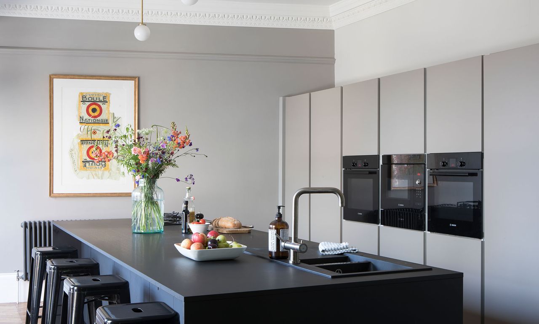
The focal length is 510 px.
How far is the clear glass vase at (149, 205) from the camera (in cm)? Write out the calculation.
Opposite edges: (147, 179), (147, 233)
Physical size: about 34.7 cm
Size in the image = 233 - 179 = 54 px
Distance = focal length * physical size / size in the image = 510 * 34.7 / 54 = 327.7 cm
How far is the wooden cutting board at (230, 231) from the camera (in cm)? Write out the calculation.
Opposite edges: (214, 229), (251, 229)
Physical size: about 24.4 cm
Size in the image = 251 - 214 = 37 px
Distance = focal length * physical size / size in the image = 510 * 24.4 / 37 = 336.3 cm
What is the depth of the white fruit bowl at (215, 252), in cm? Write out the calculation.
Opposite edges: (175, 247), (246, 247)
Physical size: about 31.6 cm
Size in the image = 246 - 175 = 71 px
Distance = focal length * physical size / size in the image = 510 * 31.6 / 71 = 227.0 cm
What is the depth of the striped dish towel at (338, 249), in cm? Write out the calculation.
Opposite edges: (318, 248), (357, 248)
Physical size: about 19.0 cm
Size in the image = 357 - 318 = 39 px
Distance = focal length * physical size / size in the image = 510 * 19.0 / 39 = 248.5 cm
